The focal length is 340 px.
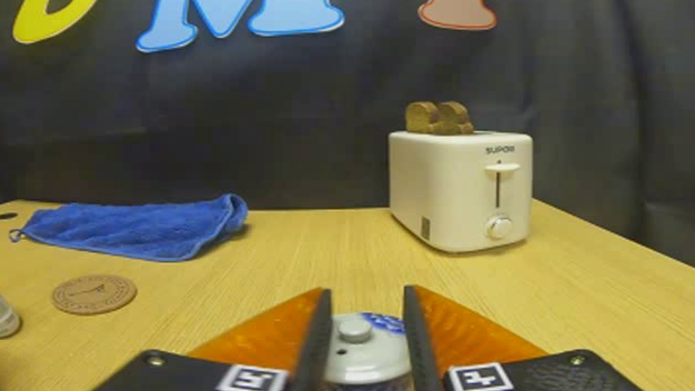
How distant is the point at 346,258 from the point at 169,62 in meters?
0.53

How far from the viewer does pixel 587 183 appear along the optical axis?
539 millimetres

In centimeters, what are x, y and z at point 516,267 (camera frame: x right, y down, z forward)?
(19.0, 9.3, 33.4)

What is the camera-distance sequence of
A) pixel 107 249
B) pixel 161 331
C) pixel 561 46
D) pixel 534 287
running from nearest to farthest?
1. pixel 161 331
2. pixel 534 287
3. pixel 107 249
4. pixel 561 46

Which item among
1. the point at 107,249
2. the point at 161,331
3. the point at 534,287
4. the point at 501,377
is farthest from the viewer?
the point at 107,249

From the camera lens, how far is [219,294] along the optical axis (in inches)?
11.67

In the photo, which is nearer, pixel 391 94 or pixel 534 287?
pixel 534 287

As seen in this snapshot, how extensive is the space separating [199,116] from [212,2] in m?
0.26

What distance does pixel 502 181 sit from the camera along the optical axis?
36.6 centimetres

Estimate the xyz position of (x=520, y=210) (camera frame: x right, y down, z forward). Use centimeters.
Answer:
(21.5, 2.3, 37.9)

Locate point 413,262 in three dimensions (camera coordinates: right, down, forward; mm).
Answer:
(74, 87, 370)

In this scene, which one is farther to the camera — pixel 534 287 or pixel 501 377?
pixel 534 287

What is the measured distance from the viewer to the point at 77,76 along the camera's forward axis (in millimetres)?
518

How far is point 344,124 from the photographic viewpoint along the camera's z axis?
1.882ft

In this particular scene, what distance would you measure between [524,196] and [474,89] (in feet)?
0.96

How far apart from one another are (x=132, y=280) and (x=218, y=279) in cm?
10.9

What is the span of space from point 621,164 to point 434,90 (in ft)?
1.39

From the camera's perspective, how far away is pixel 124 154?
58.3 centimetres

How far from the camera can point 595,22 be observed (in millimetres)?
436

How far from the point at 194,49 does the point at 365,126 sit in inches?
14.48

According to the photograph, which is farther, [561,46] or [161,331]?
[561,46]

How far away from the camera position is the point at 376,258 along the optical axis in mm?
386

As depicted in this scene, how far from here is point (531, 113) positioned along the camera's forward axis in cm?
57.3
